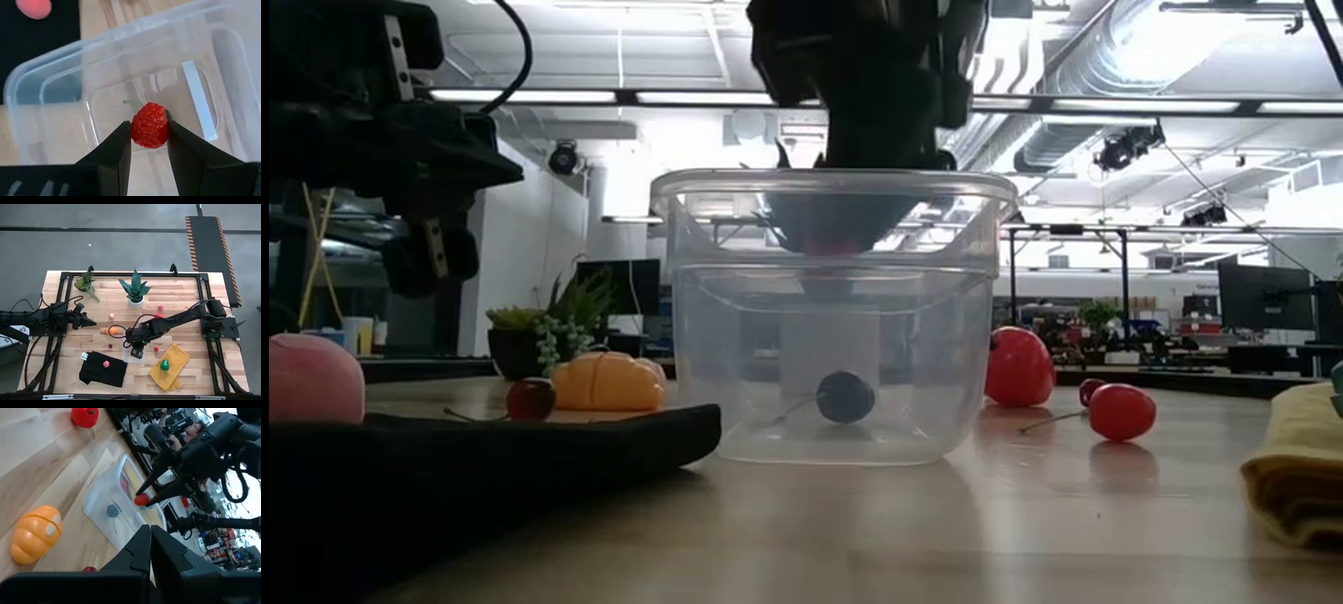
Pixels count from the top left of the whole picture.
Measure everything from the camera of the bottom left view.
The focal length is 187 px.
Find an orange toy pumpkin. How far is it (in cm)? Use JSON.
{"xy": [36, 534], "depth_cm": 18.3}
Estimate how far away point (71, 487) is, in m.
0.303
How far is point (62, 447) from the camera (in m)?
0.322
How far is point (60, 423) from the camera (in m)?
0.348
